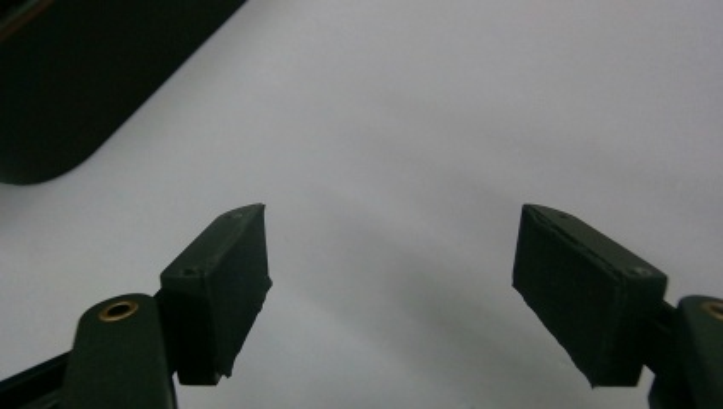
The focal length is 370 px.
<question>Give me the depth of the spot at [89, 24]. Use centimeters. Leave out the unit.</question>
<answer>17.4</answer>
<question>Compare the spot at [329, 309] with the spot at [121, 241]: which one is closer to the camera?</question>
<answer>spot at [329, 309]</answer>
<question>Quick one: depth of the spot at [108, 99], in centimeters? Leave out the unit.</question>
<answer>19.6</answer>
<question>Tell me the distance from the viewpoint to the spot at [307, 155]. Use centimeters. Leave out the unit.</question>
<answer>18.2</answer>
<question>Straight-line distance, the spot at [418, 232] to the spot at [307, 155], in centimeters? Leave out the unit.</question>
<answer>6.7</answer>
